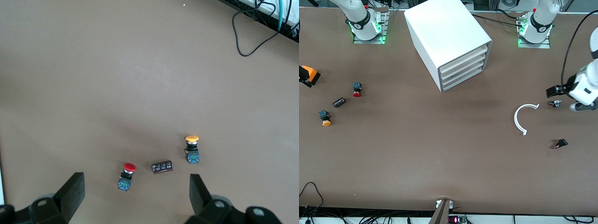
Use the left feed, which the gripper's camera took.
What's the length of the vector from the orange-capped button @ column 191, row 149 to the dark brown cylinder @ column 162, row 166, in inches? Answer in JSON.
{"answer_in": 3.9}
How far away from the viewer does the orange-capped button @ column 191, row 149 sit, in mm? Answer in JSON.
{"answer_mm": 545}
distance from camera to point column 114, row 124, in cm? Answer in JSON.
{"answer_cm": 57.0}
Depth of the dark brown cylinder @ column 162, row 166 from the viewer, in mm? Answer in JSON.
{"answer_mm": 551}
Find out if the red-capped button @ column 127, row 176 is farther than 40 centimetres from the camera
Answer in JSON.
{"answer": true}
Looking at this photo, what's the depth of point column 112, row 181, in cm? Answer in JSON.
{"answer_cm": 58.5}
